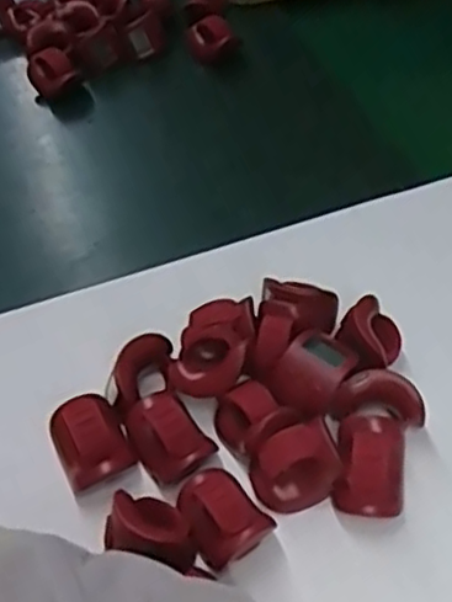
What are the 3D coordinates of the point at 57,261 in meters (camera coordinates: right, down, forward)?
(-0.095, -0.023, 0.453)

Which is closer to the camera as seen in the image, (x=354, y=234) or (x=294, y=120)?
(x=354, y=234)

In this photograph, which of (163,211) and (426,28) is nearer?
(163,211)

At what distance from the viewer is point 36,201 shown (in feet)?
1.624

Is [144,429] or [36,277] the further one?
[36,277]

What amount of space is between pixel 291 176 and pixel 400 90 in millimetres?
148

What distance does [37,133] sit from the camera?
546 millimetres

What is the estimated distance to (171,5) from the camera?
0.611 m

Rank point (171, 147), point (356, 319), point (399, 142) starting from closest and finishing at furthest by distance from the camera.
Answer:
1. point (356, 319)
2. point (171, 147)
3. point (399, 142)

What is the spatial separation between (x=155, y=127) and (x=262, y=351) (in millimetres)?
239

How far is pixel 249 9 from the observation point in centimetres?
64.2

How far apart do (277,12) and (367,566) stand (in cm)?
44.0

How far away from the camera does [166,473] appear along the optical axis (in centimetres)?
34.5

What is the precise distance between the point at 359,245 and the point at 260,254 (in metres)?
0.066

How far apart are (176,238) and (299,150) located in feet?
0.435

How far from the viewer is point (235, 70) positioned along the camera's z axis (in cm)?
57.1

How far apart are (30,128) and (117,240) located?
0.452 feet

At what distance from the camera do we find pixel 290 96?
0.569 meters

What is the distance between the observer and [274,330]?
1.222 ft

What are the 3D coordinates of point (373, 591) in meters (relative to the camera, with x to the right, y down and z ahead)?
(0.105, 0.204, 0.569)

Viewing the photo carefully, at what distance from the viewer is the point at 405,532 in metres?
0.569

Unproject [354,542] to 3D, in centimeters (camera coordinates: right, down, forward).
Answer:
(9.1, 17.0, 56.7)

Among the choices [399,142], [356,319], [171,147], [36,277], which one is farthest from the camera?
[399,142]
